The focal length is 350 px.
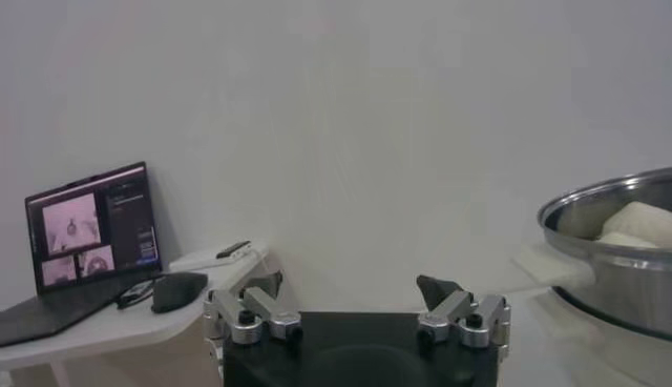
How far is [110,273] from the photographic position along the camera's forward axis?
0.790m

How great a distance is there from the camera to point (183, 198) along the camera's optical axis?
31.34 inches

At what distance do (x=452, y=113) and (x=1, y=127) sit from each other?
1098 millimetres

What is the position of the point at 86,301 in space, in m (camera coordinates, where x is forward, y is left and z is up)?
(0.643, 0.472, -0.199)

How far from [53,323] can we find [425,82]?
778 mm

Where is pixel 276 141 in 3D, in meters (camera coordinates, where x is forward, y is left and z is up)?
(0.741, 0.131, 0.114)

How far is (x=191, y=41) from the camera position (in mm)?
754

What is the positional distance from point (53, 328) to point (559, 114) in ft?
3.051

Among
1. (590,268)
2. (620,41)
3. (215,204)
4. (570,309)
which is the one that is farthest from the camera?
(215,204)

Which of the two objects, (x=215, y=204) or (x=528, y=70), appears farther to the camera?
(x=215, y=204)

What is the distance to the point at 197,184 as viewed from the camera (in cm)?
78.6

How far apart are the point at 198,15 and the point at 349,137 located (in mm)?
425

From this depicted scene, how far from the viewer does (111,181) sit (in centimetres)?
80.6

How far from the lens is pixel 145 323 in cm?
46.5

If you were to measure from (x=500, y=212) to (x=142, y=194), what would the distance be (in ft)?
2.543

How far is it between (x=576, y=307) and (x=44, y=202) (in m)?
1.092

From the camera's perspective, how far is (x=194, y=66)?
0.759 meters

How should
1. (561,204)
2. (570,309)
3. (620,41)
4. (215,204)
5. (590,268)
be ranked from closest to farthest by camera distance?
(590,268) < (570,309) < (561,204) < (620,41) < (215,204)

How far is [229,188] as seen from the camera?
0.772 m

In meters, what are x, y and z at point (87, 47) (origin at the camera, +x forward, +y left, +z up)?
(0.804, 0.589, 0.345)

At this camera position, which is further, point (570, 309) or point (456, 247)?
point (456, 247)

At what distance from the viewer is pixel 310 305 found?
0.764 meters

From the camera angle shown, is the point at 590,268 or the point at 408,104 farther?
the point at 408,104
